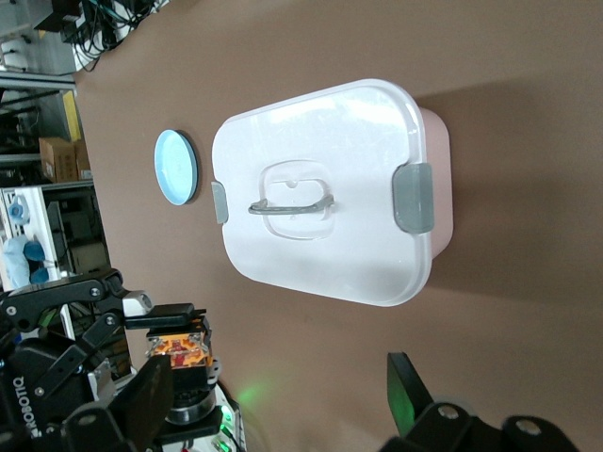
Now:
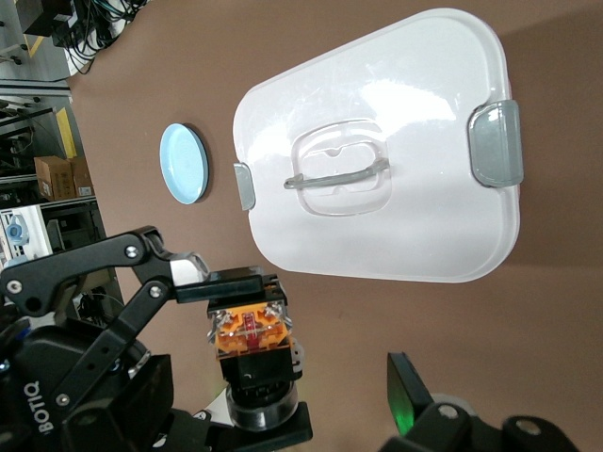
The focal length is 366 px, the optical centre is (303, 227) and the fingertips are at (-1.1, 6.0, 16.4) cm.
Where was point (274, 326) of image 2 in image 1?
[194, 350]
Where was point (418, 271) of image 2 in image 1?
[354, 294]
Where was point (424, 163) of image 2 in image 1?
[360, 204]
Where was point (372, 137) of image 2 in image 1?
[322, 176]
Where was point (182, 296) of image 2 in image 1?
[129, 324]
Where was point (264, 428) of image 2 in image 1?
[187, 422]
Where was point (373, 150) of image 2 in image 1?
[322, 187]
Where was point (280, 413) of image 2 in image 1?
[199, 412]
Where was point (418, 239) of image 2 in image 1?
[354, 267]
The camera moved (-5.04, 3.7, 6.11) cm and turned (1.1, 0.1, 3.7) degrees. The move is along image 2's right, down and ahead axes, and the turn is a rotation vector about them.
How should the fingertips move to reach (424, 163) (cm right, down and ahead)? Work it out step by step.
In image 1: (360, 204)
Lens distortion: small
Without the rotation = (360, 204) rotated by (-1.1, -0.1, -3.7) degrees = (358, 207)
Parallax in x = 358 − 424 = -66 px
Pixels from centre = 358 − 303 = 55 px
Depth = (focal length × move right − pixels from centre × move ahead) ÷ parallax = (366 × (-5.04) − 55 × 6.11) ÷ (-66) = (-1844.64 − 336.05) ÷ (-66) = -2180.69 ÷ (-66) = 33.0 cm
Right of the camera = (x − centre x) × depth ÷ focal length = (424 − 303) × 33.0 ÷ 366 = 10.9 cm
Down from the camera = (y − centre y) × depth ÷ focal length = (163 − 227) × 33.0 ÷ 366 = -5.8 cm
Offset = (right, down, depth) − fingertips = (10.9, -5.8, 33.0) − (-1.1, 6.0, 16.4) = (12.0, -11.8, 16.6) cm
Between the fingers? no
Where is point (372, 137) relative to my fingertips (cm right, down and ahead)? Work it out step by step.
In image 1: (322, 176)
Lens distortion: small
Without the rotation = (322, 176) rotated by (-1.1, -0.1, -3.7) degrees = (318, 182)
Parallax in x = 318 − 372 = -54 px
Pixels from centre = 318 − 303 = 15 px
Depth = (focal length × move right − pixels from centre × move ahead) ÷ parallax = (366 × (-5.04) − 15 × 6.11) ÷ (-54) = (-1844.64 − 91.65) ÷ (-54) = -1936.29 ÷ (-54) = 35.9 cm
Right of the camera = (x − centre x) × depth ÷ focal length = (372 − 303) × 35.9 ÷ 366 = 6.8 cm
Down from the camera = (y − centre y) × depth ÷ focal length = (137 − 227) × 35.9 ÷ 366 = -8.8 cm
Offset = (right, down, depth) − fingertips = (6.8, -8.8, 35.9) − (-1.1, 6.0, 16.4) = (7.9, -14.8, 19.5) cm
Between the fingers? no
